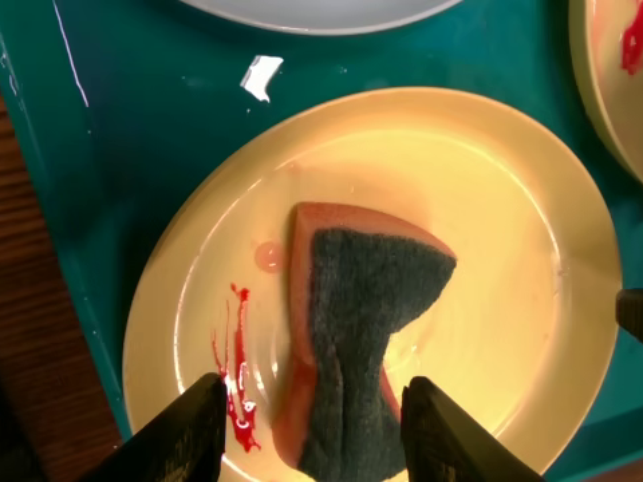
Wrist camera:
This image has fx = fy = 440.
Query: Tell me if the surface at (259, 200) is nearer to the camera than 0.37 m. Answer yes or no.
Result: yes
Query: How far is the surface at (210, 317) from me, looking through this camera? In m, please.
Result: 0.152 m
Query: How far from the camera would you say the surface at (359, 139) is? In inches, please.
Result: 5.9 in
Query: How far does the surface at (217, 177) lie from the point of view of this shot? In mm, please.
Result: 133 mm
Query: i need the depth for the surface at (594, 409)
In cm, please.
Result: 22.1 cm
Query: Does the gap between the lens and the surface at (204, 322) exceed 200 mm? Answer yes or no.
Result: no
